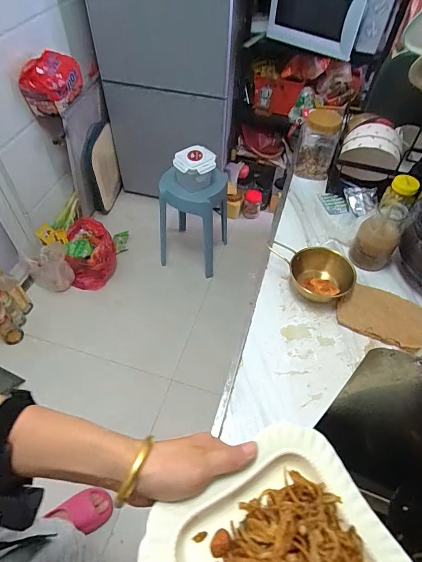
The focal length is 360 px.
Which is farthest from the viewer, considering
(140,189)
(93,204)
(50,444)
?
(140,189)

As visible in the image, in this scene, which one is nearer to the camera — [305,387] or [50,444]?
[50,444]

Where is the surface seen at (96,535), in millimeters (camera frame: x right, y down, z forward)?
(-360, 797, 1115)

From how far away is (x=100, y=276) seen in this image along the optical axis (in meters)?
1.71

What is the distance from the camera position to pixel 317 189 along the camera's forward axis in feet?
3.38

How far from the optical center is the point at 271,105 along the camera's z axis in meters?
1.97

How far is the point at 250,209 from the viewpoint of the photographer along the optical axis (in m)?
2.12

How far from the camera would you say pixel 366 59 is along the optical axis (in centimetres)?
177.3

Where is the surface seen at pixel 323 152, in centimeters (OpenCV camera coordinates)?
(32.8, -37.4, 104.3)

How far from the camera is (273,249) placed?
0.84 m

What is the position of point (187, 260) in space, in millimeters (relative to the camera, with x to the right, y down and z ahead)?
(-120, -105, 1872)

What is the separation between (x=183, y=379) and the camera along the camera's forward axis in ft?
5.17

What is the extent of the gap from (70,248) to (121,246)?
0.29 m

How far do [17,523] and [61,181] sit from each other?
66.55 inches

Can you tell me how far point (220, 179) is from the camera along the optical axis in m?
1.53

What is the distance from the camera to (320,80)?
1860 millimetres

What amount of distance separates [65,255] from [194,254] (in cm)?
62.7

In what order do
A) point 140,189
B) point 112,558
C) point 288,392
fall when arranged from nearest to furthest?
point 288,392 < point 112,558 < point 140,189

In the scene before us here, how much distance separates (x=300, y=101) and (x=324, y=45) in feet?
0.93

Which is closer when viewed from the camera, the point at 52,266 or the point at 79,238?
the point at 52,266

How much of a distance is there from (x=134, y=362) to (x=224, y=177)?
1.00m

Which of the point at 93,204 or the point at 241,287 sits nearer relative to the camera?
the point at 241,287

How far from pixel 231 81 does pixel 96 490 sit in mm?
1901
